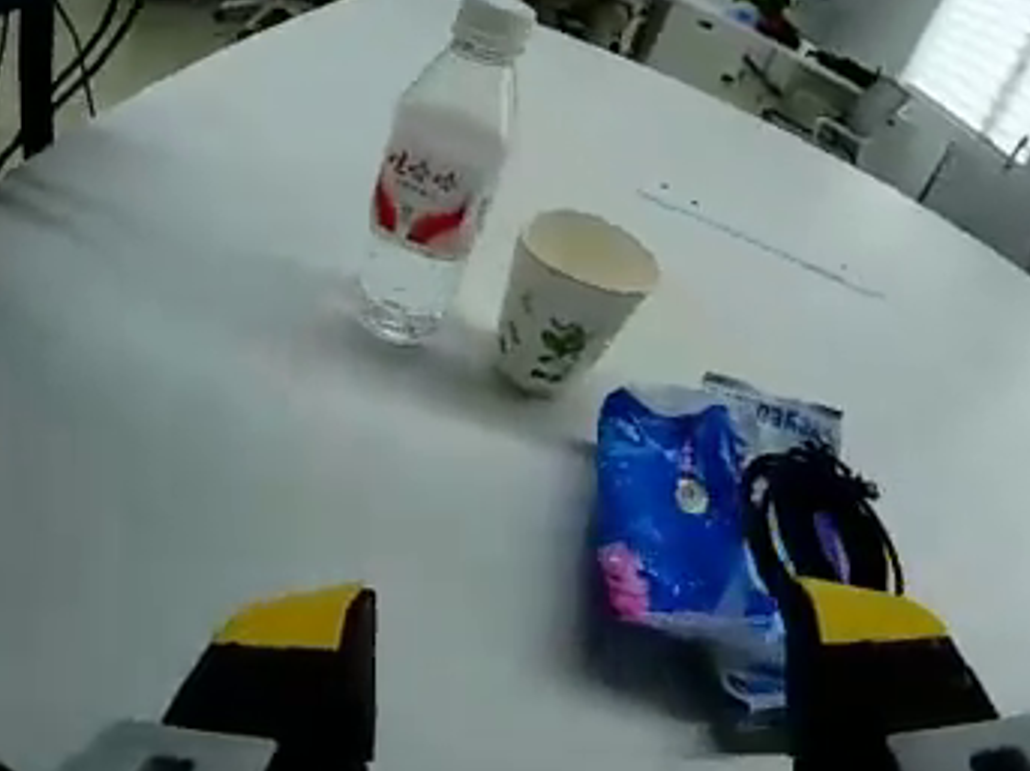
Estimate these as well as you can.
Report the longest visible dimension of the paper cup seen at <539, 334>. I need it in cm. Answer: 9.8cm
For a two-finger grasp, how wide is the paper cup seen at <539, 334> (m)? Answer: 0.059m
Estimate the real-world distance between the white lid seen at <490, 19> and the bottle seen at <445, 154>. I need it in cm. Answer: 6.0cm
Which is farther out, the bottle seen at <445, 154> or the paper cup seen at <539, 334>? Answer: the paper cup
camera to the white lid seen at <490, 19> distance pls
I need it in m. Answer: 0.237m
